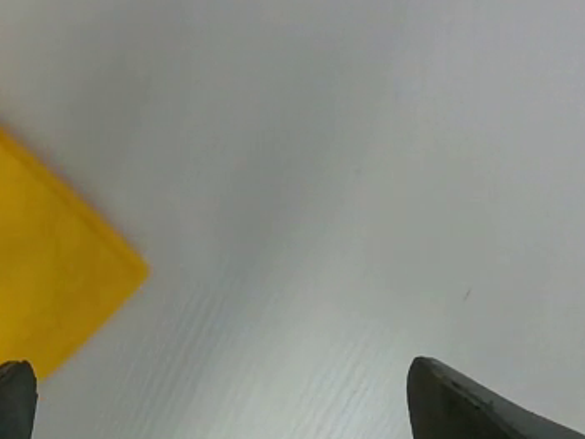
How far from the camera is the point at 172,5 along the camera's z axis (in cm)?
30.3

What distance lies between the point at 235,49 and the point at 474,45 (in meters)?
0.118

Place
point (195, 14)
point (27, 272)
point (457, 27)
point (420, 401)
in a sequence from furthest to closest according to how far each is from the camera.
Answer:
1. point (457, 27)
2. point (195, 14)
3. point (27, 272)
4. point (420, 401)

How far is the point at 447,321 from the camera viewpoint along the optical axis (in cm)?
33.8

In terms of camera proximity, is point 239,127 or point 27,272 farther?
point 239,127

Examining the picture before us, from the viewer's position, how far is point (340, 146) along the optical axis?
0.323 metres

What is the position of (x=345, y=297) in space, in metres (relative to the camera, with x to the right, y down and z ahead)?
(0.026, 0.039, 0.325)

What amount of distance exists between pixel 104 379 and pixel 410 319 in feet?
0.507

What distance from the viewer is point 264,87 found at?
31.4 centimetres

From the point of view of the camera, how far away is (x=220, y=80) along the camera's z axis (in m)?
0.309

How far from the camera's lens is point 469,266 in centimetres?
34.0

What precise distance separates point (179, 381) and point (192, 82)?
14.1 centimetres

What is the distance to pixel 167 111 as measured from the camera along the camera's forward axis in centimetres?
30.3

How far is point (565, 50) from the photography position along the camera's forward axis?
0.351 metres

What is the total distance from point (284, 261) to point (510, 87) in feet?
0.467

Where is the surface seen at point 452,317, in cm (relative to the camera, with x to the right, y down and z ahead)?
(8.0, 5.0, 33.8)

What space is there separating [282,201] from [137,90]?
0.085 metres

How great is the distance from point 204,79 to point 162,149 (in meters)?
0.038

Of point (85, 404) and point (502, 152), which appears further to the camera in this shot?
point (502, 152)

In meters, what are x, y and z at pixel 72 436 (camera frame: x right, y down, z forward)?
(-0.105, 0.103, 0.292)

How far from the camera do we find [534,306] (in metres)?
0.349

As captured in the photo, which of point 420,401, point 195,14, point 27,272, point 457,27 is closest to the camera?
point 420,401

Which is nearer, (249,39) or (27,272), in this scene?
(27,272)
